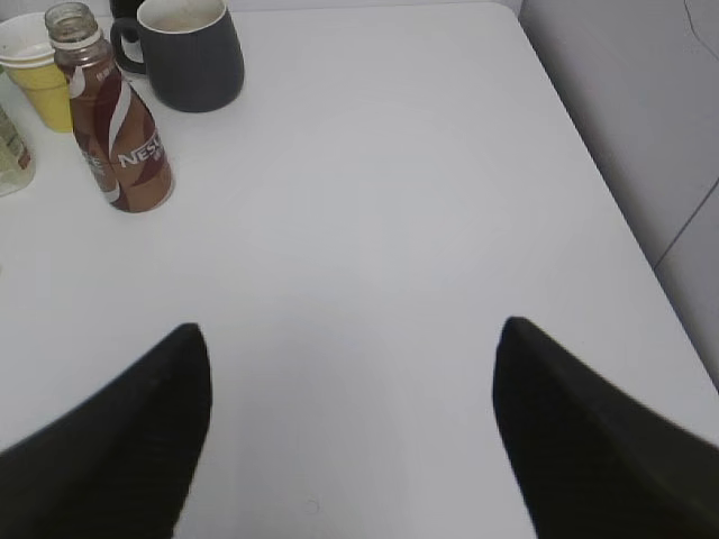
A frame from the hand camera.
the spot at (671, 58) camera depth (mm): 408
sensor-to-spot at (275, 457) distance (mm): 327
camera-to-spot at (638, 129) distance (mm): 454
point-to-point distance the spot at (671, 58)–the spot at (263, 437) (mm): 390
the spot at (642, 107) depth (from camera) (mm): 449
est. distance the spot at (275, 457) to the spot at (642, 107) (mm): 385
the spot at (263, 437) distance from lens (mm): 334
